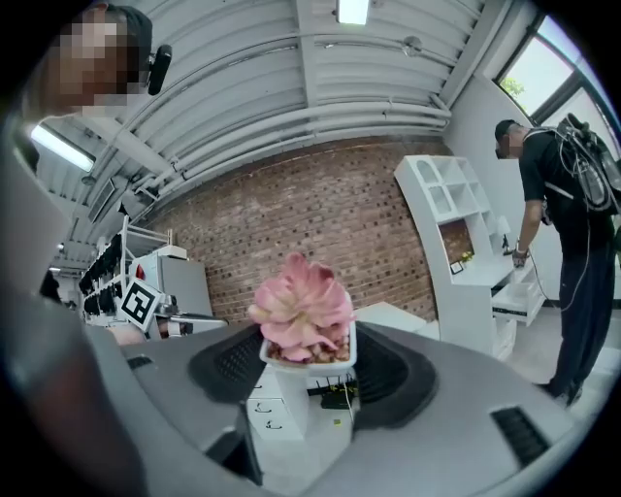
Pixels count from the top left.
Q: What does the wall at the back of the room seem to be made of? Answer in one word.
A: Brick
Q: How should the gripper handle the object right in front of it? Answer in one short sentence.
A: Hold it gently by the pot and keep it upright so the pink petals aren't crushed and nothing spills.
Q: Between pixel (437, 274) and pixel (318, 375), which is at greater depth? Answer in a sentence.
A: I think pixel (437, 274).
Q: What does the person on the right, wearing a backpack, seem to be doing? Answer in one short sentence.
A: They seem to be standing at the white desk and reaching towards it, perhaps using an open drawer.
